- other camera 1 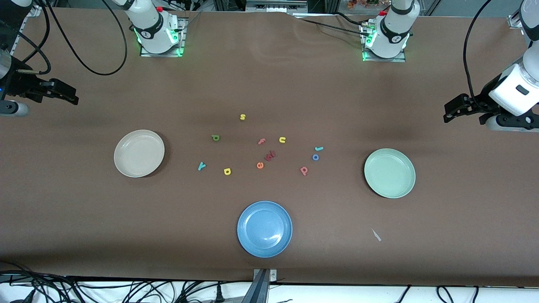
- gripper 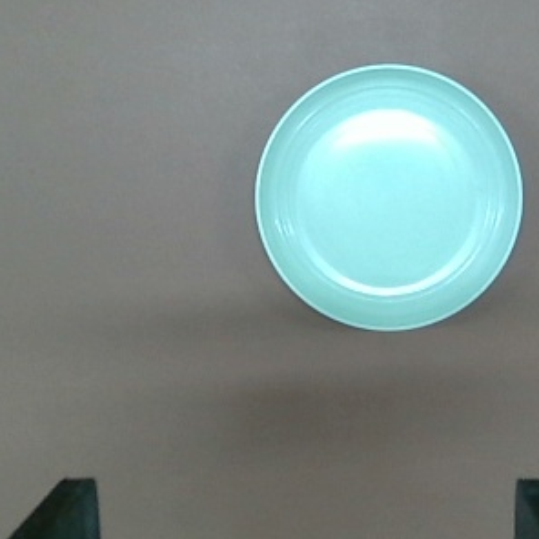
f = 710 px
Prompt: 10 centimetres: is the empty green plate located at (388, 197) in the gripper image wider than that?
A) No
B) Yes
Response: B)

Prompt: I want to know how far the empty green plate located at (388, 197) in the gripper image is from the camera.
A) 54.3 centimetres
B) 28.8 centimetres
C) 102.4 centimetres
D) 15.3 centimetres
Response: A)

